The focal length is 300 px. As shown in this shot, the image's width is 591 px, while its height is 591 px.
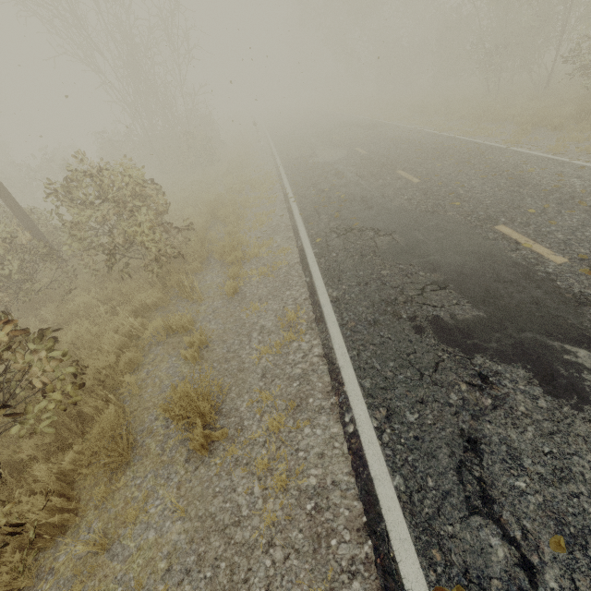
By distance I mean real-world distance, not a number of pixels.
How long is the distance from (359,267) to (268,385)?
293cm

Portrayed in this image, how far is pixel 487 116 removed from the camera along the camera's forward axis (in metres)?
13.8

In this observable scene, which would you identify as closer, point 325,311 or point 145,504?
point 145,504

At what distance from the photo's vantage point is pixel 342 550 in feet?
8.49

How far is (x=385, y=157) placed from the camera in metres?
11.5

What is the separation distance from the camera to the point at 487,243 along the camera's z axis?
17.6 feet

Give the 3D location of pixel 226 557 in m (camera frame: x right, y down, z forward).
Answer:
(-0.64, 2.44, 2.76)

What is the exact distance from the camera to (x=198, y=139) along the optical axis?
18.4 metres

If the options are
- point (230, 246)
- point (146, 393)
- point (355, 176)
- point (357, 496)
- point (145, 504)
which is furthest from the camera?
point (355, 176)

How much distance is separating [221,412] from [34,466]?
228 cm

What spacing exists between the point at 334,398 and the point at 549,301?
3.18 metres

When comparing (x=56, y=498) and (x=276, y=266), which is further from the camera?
(x=276, y=266)

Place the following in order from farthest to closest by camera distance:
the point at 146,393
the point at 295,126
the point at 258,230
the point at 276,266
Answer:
the point at 295,126 → the point at 258,230 → the point at 276,266 → the point at 146,393

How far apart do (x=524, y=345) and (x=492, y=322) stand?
1.56 feet

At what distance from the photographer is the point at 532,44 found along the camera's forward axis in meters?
15.1

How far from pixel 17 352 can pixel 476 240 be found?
289 inches

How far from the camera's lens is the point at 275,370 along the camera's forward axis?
4.44 meters

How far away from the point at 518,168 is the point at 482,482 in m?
8.51

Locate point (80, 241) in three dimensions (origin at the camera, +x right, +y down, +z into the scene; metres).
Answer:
(-5.21, -1.31, 7.16)

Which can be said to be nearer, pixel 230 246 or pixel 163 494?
pixel 163 494

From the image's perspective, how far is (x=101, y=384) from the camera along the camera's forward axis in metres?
5.01

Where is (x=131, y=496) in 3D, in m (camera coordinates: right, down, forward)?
(-1.89, 2.32, 3.42)

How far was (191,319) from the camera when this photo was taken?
578cm
